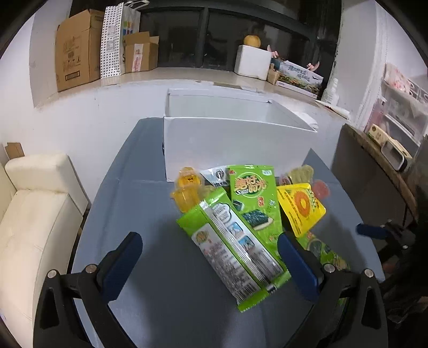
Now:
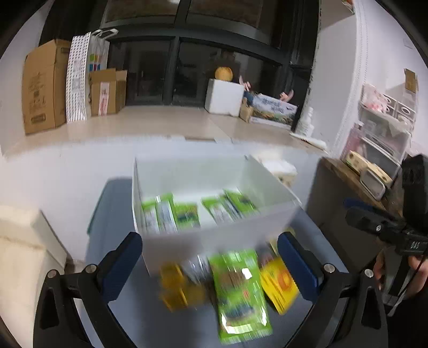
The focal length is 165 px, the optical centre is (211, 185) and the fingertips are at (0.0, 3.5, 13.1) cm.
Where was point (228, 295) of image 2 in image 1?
[242, 198]
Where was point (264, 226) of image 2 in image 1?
[283, 148]
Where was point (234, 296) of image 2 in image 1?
[248, 201]
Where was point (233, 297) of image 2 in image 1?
[247, 201]
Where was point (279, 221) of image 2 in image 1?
[298, 149]
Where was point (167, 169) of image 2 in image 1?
[197, 102]
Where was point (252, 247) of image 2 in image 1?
[271, 165]
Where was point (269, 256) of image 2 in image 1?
[287, 180]
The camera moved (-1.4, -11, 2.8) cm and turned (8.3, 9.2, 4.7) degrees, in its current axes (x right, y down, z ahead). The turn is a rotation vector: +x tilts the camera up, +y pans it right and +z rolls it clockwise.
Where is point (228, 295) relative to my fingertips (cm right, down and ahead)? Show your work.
Match in image 1: (242, 198)
Lens distortion: too large to triangulate
Depth by eye ~ 20.1 cm
Right of the camera ~ 2.5 cm
Down from the camera ~ 16.1 cm
Offset = (right, down, depth) - fingertips = (2.5, 16.1, 20.1) - (0.0, 3.5, 13.1) = (2.5, 12.6, 7.0) cm
Is that point where the fingertips would close? no
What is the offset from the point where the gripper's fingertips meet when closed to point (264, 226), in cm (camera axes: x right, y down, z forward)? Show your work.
Match in image 1: (283, 148)
Lens distortion: too large to triangulate
Depth by eye ~ 28.0 cm
Right of the camera ~ 9.7 cm
Down from the camera ~ 7.4 cm
Offset = (right, down, depth) - fingertips = (9.7, 7.4, 28.0) - (0.0, 3.5, 13.1) = (9.7, 3.9, 14.9) cm
Is that point where the fingertips would close? no
